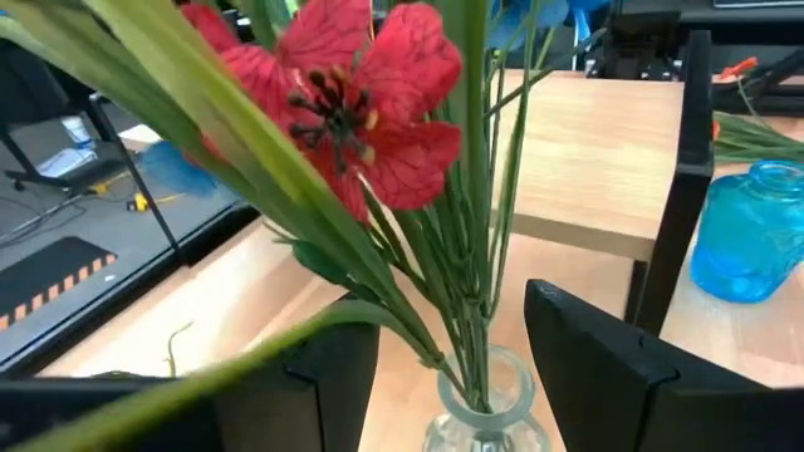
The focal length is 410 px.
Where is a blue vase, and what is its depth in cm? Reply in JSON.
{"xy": [749, 246], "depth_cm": 28.1}
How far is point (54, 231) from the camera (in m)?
2.216
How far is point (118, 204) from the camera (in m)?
2.385
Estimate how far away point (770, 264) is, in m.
0.282
